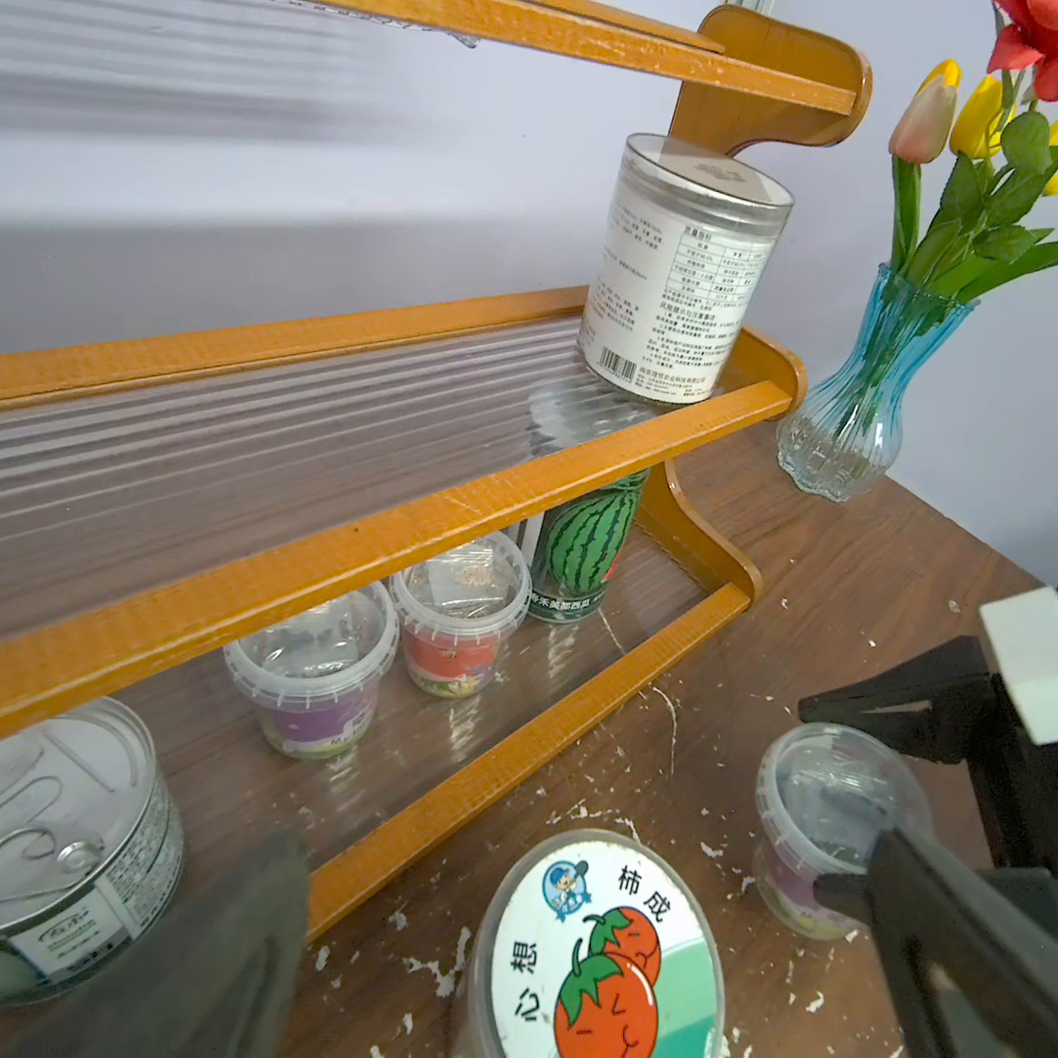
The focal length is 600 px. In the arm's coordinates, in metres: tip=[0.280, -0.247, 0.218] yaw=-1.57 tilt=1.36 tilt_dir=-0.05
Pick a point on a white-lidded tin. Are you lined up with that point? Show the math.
White-lidded tin: pixel (681, 275)
Spot straight below the gripper: (531, 959)
Offset right in the image ~ 0.043 m
Offset up in the image ~ 0.238 m
Image right, in the arm's axes = (cos(yaw), sin(yaw)) = (cos(-1.57), sin(-1.57)) = (0.001, -1.000)
Image up, in the arm's axes = (-sin(yaw), cos(yaw)) = (1.000, 0.001)
Move = offset right * image right + offset up * image up = 0.043 * (0.001, -1.000) + 0.238 * (1.000, 0.001) = (0.238, -0.043) m
Goal = tip + move = (0.280, -0.247) + (0.238, -0.043) = (0.518, -0.290) m
Length of the move = sqrt(0.238**2 + (-0.043)**2) = 0.242 m
Lined up (within 0.02 m)? 0.242 >= 0.02, so no
